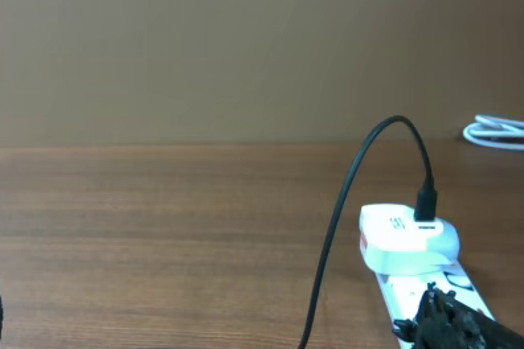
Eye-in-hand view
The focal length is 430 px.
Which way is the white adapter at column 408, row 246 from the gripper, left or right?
Right
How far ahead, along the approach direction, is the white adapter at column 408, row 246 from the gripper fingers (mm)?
About 189 millimetres
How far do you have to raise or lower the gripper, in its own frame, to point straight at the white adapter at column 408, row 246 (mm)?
Down by 124 millimetres
